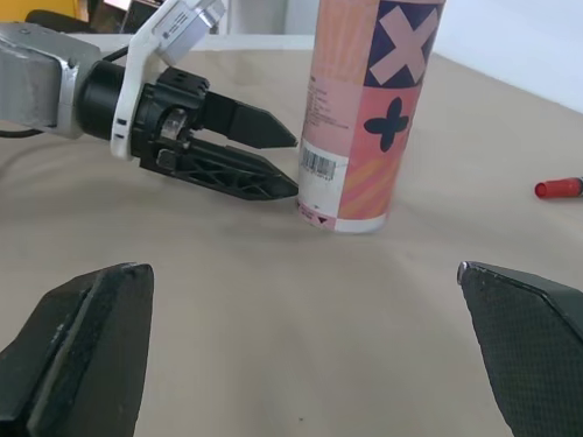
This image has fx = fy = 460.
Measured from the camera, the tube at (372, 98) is 25.1 cm away.
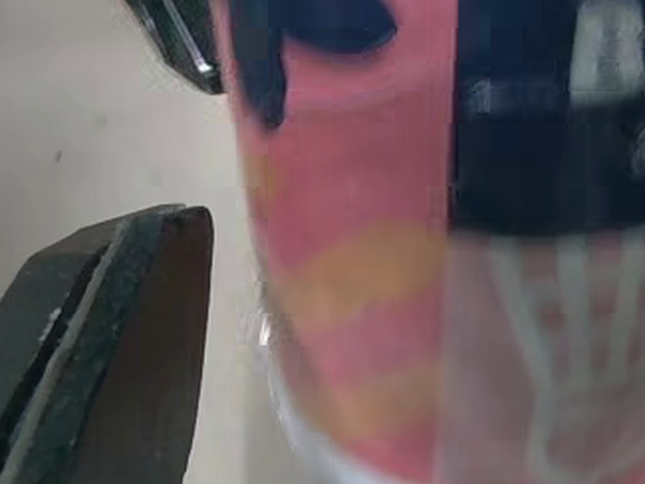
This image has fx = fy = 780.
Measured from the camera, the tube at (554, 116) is 6.1 cm away.
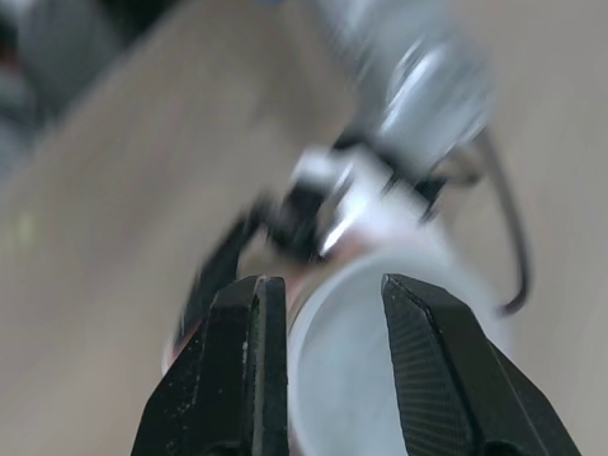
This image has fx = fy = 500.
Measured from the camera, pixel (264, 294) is 8.5 cm away.
